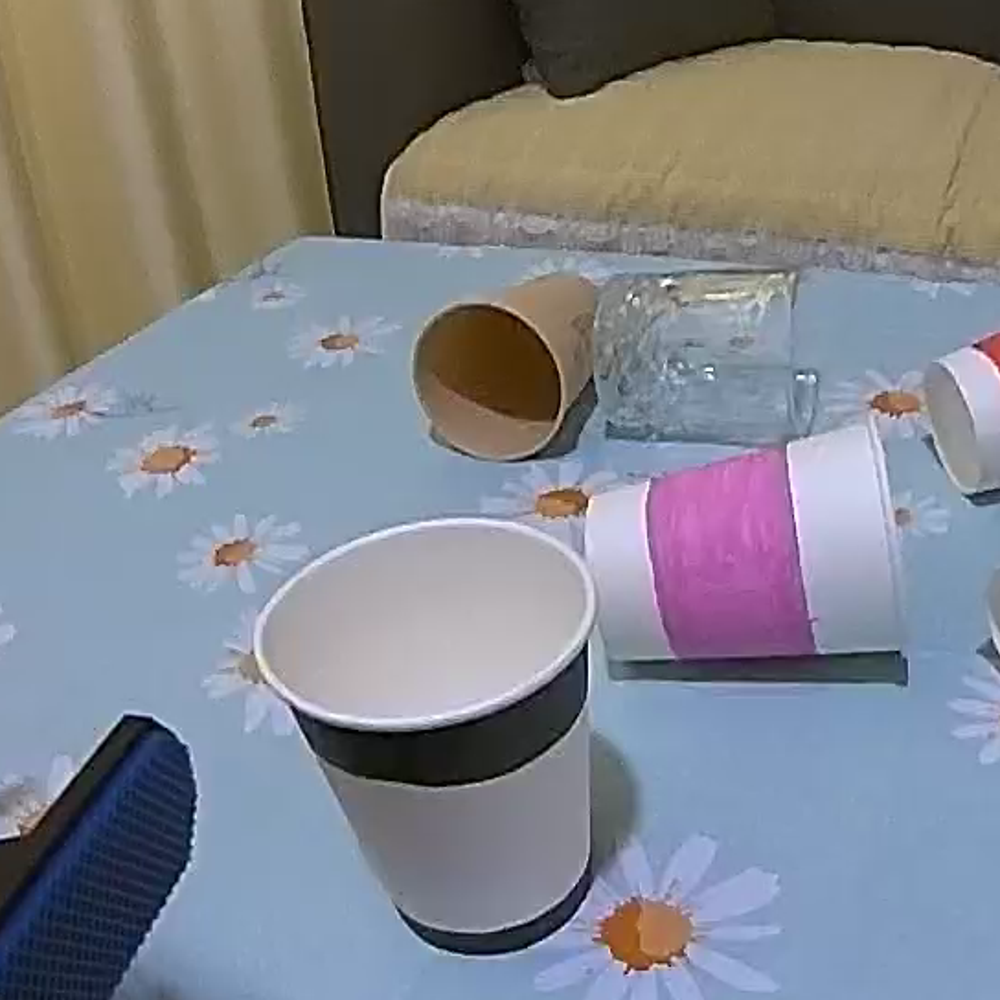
**Question:** Using the usual image convention with the origin at the top-left corner, which has a smaller row index: the brown cup located at column 504, row 364 or the black-banded white paper cup located at column 432, row 655?
A. the brown cup B. the black-banded white paper cup
**Answer:** A.

**Question:** Subtracting the camera distance of the brown cup located at column 504, row 364 from that of the black-banded white paper cup located at column 432, row 655, is the result negative or positive?
A. positive B. negative
**Answer:** B.

